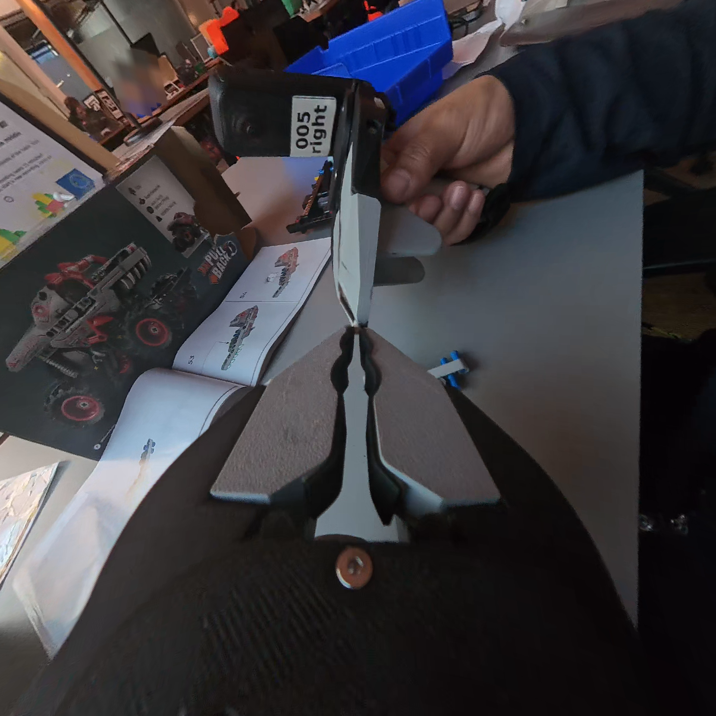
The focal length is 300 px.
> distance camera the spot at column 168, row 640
Somewhere near 42 millimeters.
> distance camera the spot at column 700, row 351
Somewhere near 273 millimeters.
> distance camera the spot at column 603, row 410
Somewhere near 149 millimeters.
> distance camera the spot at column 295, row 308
Somewhere near 291 millimeters.
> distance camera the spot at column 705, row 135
Somewhere near 208 millimeters.
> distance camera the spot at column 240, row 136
Somewhere near 197 millimeters.
